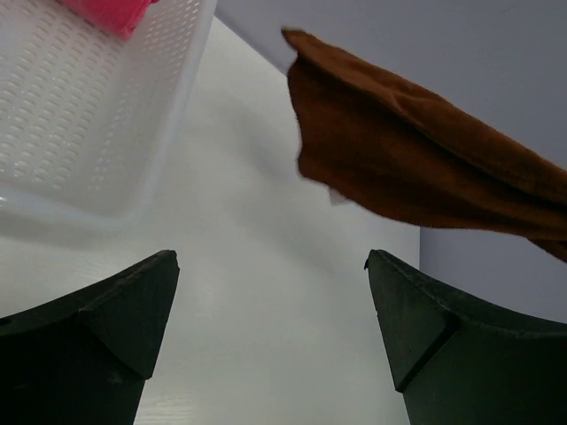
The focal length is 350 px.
what is distance of pixel <119, 411> to the camera Pixel <119, 411> sits about 9.7 cm away.
depth of pixel <162, 289> Depth: 13.0 cm.
Calculate the distance from pixel <162, 289> to pixel <289, 328>. Estimated: 43.8 cm.
Quick sanity check: pixel <340, 294> more than 94 cm out from the camera? Write 1 for yes and 0 for no. 0
Of pixel <289, 328> and pixel <85, 372>, which one is farther from the camera? The more distant is pixel <289, 328>.
How far do you reckon pixel <85, 372> is from pixel <119, 411>? It's about 2.4 cm.
